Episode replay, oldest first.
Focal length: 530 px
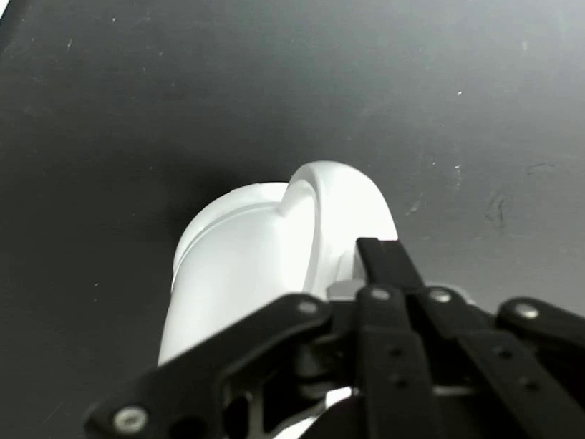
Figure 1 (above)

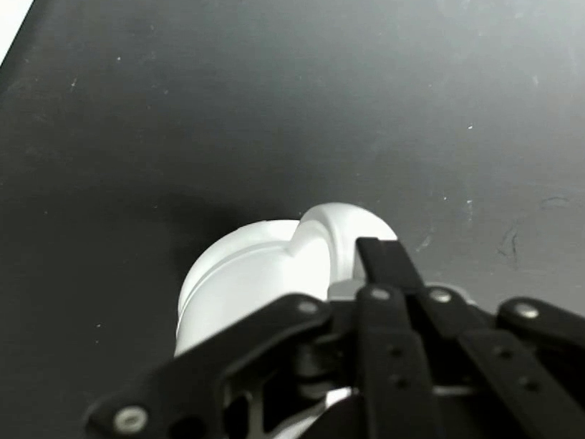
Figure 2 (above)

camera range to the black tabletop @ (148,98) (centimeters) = 30
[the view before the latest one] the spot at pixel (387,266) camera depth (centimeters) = 15
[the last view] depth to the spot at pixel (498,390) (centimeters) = 9
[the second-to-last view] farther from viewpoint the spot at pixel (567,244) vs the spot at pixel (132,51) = spot at pixel (567,244)
